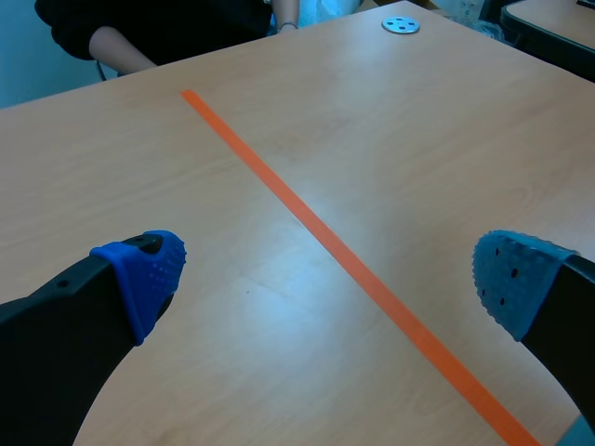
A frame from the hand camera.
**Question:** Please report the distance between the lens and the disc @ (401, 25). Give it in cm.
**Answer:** 73.4 centimetres

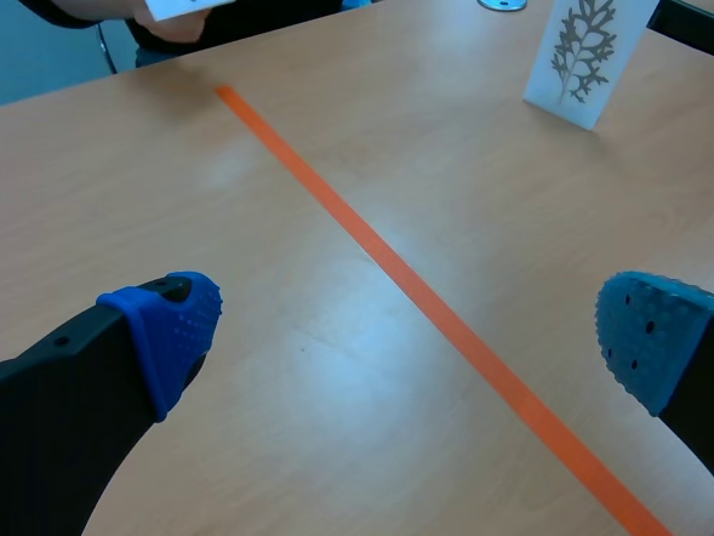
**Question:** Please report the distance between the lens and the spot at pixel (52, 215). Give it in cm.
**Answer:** 42.5 centimetres

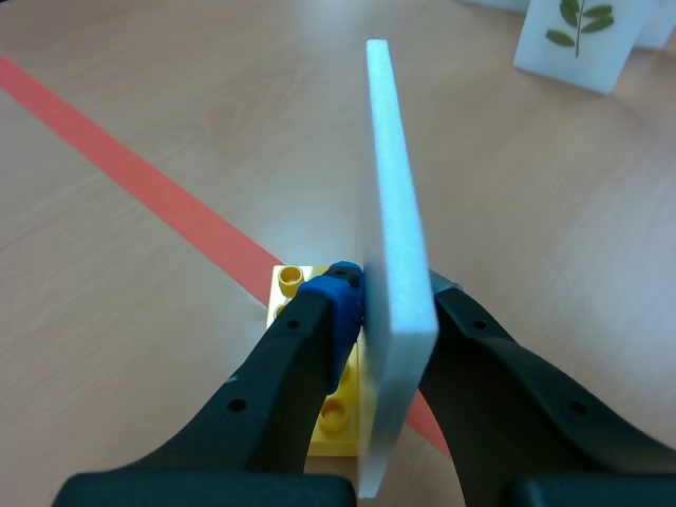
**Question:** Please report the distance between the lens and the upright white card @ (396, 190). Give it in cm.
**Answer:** 7.6 centimetres

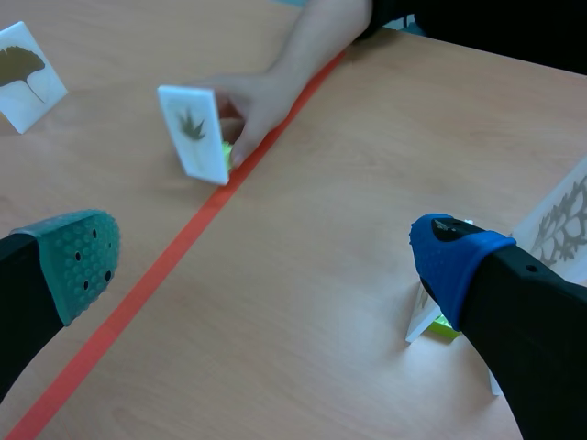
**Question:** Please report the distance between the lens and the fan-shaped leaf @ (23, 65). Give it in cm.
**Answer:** 42.7 centimetres

